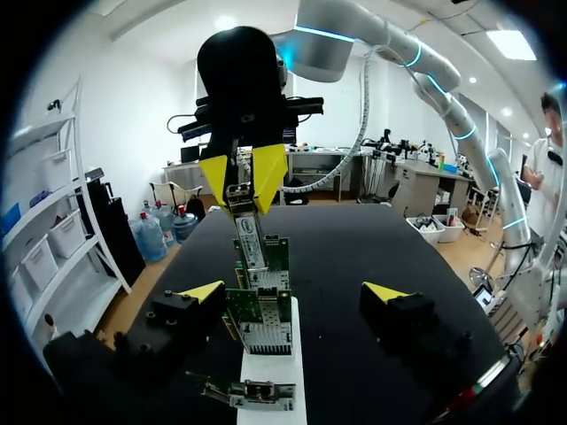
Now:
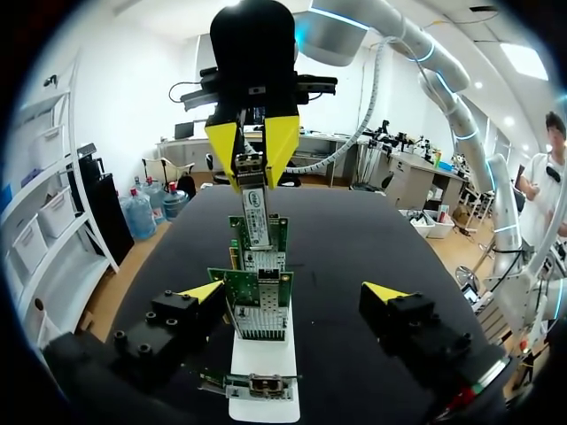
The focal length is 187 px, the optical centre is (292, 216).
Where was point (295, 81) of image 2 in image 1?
[284, 105]
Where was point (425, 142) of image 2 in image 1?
[428, 146]
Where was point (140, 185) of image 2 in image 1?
[149, 209]
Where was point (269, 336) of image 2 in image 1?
[275, 350]
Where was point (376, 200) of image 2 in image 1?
[380, 211]
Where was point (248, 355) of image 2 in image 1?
[256, 369]
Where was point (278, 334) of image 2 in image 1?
[284, 348]
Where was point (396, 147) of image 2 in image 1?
[400, 155]
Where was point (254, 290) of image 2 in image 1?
[257, 307]
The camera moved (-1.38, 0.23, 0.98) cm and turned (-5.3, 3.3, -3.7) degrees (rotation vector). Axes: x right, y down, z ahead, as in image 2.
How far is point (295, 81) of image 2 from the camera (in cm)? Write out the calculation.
Same point in image 1: (284, 105)
Lens distortion: too large to triangulate
Depth by eye ≈ 14.0 cm
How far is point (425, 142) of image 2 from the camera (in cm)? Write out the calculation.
Same point in image 1: (428, 146)
Lens distortion: too large to triangulate
Depth by eye ≈ 221.4 cm
